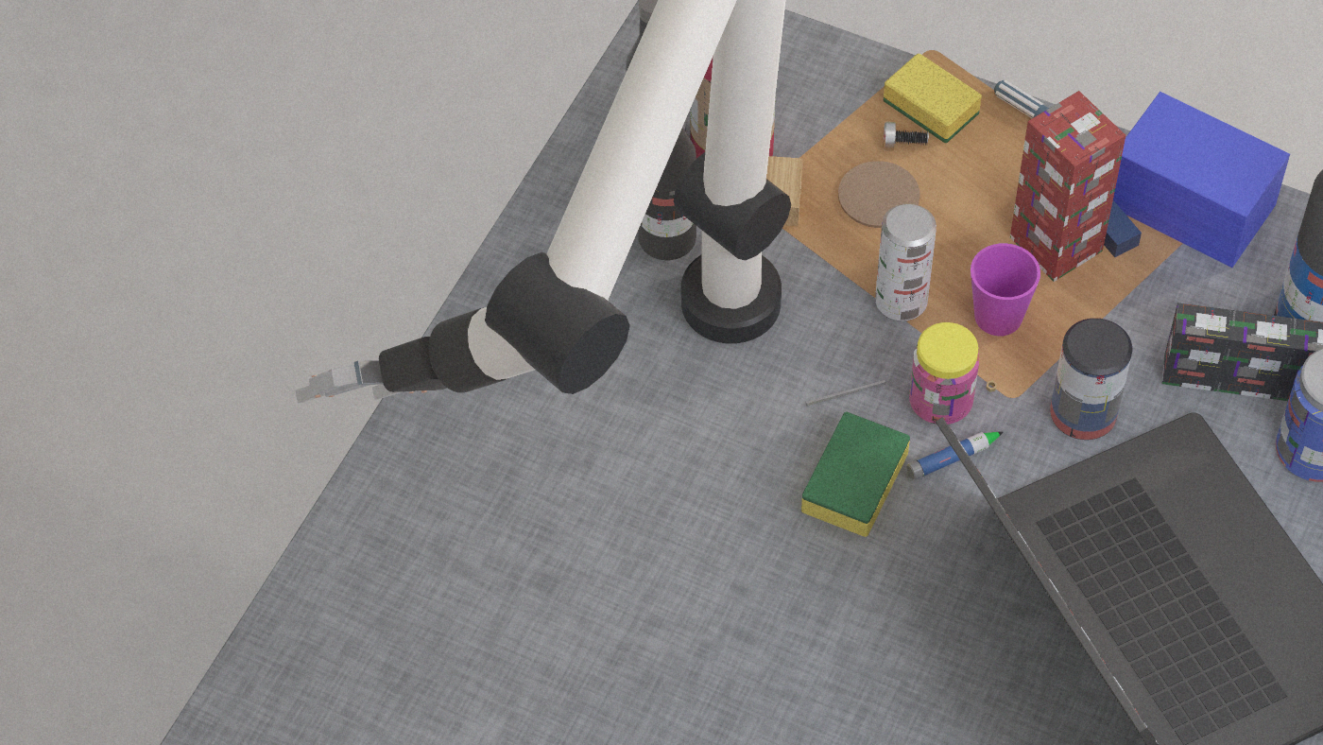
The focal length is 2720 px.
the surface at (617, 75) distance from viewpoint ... 10 ft
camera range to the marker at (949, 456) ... 9 ft
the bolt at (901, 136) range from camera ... 9 ft
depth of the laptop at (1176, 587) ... 8 ft
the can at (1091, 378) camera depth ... 8 ft
